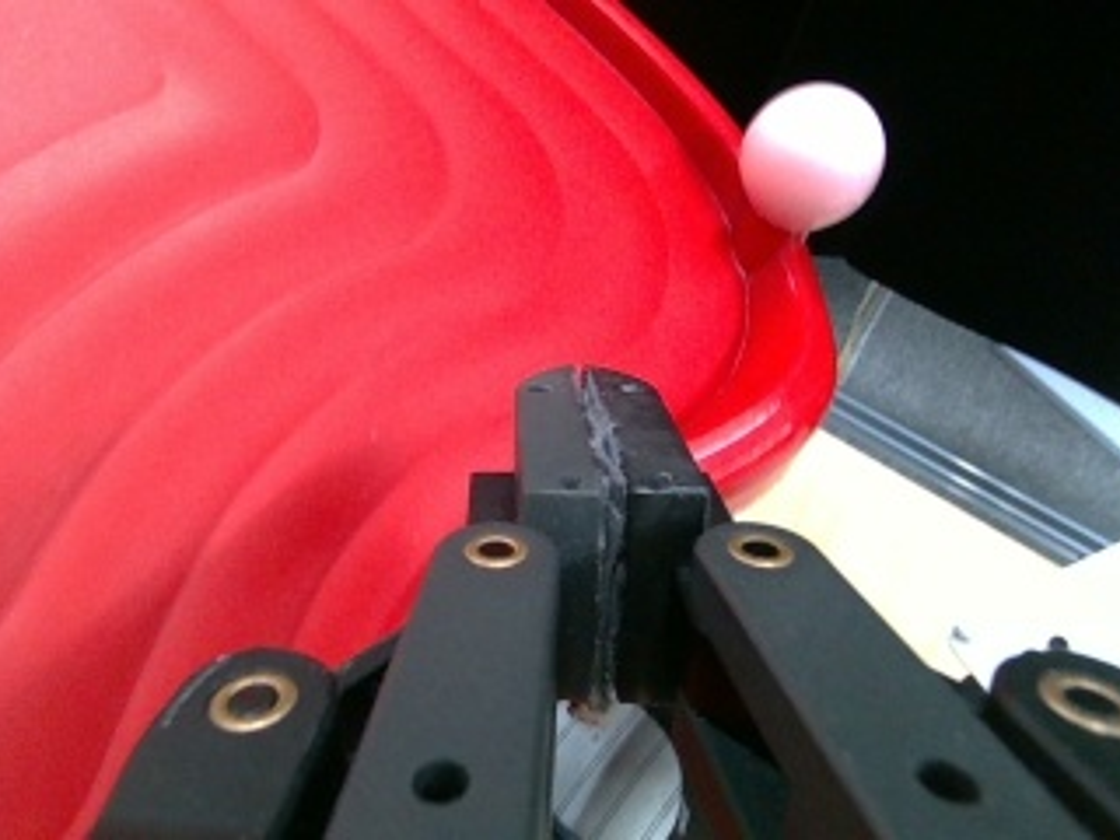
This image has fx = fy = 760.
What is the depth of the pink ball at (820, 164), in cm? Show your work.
True size ≈ 3.1 cm
Edge pixels: (763, 107), (860, 204)
Size in pixels = √((860 − 763)² + (204 − 107)²) = 137 px
Depth = focal length × true size ÷ size in pixels = 760 × 3.1 ÷ 137 = 17.2 cm
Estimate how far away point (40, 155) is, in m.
0.116
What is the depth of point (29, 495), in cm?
10.4
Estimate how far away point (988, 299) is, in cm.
124.9
